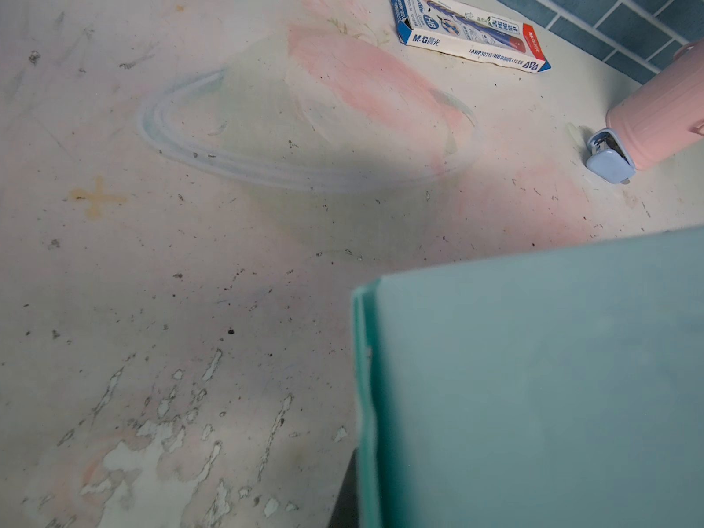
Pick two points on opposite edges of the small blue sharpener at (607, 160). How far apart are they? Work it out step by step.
Real span ≈ 6.2 cm
Edges: (593, 136), (621, 182)
Span in the image = √((621 - 593)² + (182 - 136)²) = 54 px
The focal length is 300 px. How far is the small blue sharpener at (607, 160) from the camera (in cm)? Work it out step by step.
Depth = focal length · real span / span in the image = 300 · 6.2 / 54 = 34.4 cm
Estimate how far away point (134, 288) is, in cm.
16.0
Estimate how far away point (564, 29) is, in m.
0.439
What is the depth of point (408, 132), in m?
0.262
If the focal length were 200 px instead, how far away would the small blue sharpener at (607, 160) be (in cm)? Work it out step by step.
Depth = focal length · real span / span in the image = 200 · 6.2 / 54 = 23.0 cm
